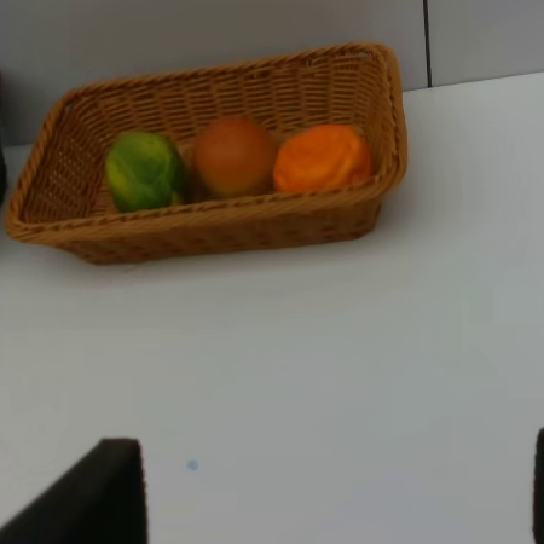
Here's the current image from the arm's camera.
In 3D, how far are the fingertips from the fruit at x=327, y=156? Report lengths in cm. No need to be exact.
Answer: Approximately 41 centimetres.
